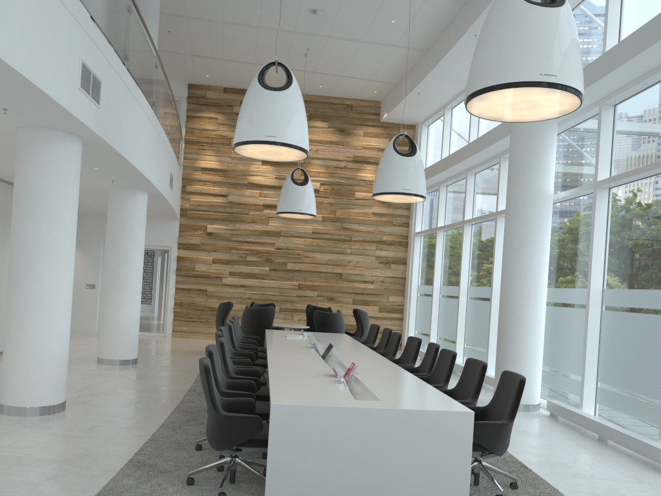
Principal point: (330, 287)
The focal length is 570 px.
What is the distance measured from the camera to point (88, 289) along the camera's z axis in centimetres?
1492

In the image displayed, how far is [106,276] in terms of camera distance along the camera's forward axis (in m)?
9.95

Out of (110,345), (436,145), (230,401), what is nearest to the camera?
(230,401)

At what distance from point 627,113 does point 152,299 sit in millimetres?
11868

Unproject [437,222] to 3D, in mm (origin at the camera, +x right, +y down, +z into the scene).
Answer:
(2585, -1567, 13766)

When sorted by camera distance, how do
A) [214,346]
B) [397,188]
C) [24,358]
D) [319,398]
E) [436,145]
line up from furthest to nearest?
[436,145]
[397,188]
[24,358]
[214,346]
[319,398]

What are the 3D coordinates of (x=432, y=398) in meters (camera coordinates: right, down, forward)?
(0.83, 0.90, 4.67)

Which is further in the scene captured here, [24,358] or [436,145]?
[436,145]

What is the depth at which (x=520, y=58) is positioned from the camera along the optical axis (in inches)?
160

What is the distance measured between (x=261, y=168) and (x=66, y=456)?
11340 millimetres

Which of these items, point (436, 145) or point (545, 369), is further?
point (436, 145)

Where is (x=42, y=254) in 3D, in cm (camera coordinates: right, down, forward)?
(-309, -35, 615)

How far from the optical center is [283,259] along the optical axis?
15283 millimetres

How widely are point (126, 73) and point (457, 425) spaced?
19.5ft

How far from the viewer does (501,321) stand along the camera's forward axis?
8.41 metres

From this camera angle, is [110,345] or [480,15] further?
[110,345]

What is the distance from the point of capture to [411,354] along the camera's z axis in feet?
25.8

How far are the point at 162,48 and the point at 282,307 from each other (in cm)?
685

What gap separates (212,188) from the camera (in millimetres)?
15117

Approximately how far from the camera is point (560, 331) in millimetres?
8503

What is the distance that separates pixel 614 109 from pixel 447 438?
557 centimetres

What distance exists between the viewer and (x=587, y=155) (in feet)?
26.5

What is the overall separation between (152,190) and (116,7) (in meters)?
3.71
